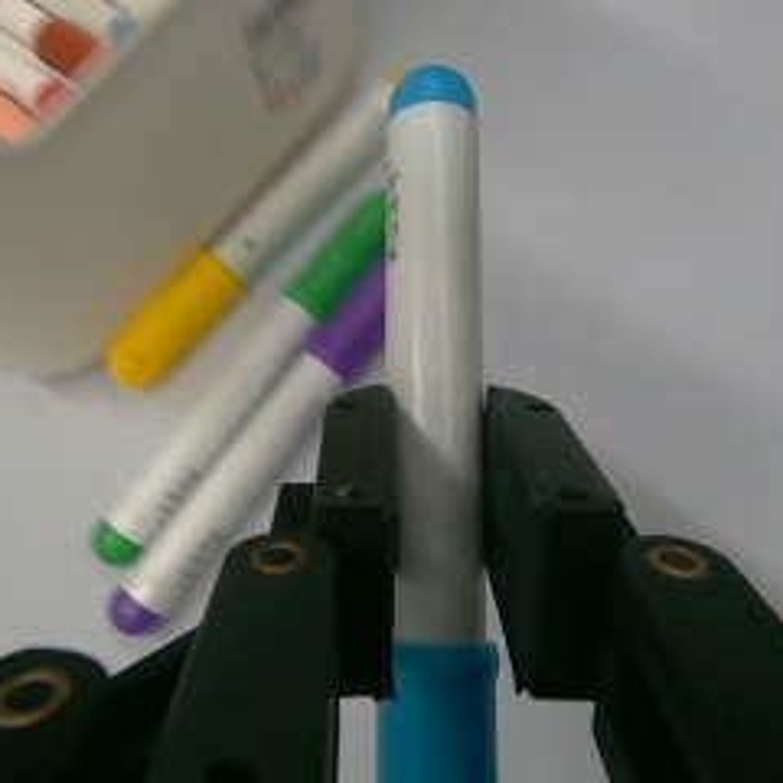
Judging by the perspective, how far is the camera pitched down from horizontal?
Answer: 69°
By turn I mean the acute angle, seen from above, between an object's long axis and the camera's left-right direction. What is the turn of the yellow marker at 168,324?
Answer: 50°
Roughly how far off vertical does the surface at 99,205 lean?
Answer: 2°
